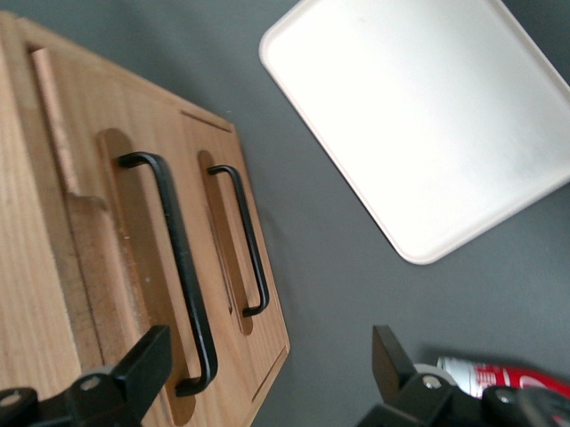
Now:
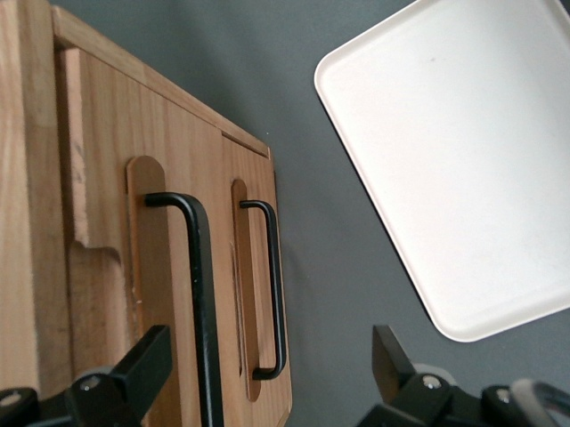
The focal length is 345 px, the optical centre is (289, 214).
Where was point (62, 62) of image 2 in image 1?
[35, 60]
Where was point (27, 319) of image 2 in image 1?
[44, 246]
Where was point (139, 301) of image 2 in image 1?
[127, 237]
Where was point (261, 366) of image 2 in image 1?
[250, 306]
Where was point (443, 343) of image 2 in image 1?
[409, 269]
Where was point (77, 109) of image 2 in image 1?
[52, 95]
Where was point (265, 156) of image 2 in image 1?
[229, 130]
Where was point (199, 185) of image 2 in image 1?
[166, 154]
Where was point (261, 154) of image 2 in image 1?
[224, 129]
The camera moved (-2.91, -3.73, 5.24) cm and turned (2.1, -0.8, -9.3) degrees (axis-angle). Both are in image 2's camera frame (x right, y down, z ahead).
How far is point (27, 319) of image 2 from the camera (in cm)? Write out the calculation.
In image 1: (44, 246)
Lens distortion: small
Corrected for the turn = (44, 246) rotated by (-2.1, 0.8, 9.3) degrees = (48, 219)
Disparity in y = 219 - 319 = -100 px
Pixels from centre = 219 - 214 = 5 px
Depth = (focal length × move down - pixels from centre × move ahead) / disparity = (345 × (-3.73) - 5 × 5.24) / (-100) = (-1286.85 - 26.2) / (-100) = -1313.05 / (-100) = 13.1 cm
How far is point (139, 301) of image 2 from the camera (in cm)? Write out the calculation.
In image 1: (127, 237)
Lens distortion: small
Corrected for the turn = (127, 237) rotated by (-2.1, 0.8, 9.3) degrees = (130, 223)
Disparity in y = 223 - 301 = -78 px
Pixels from centre = 223 - 214 = 9 px
Depth = (focal length × move down - pixels from centre × move ahead) / disparity = (345 × (-3.73) - 9 × 5.24) / (-78) = (-1286.85 - 47.16) / (-78) = -1334.01 / (-78) = 17.1 cm
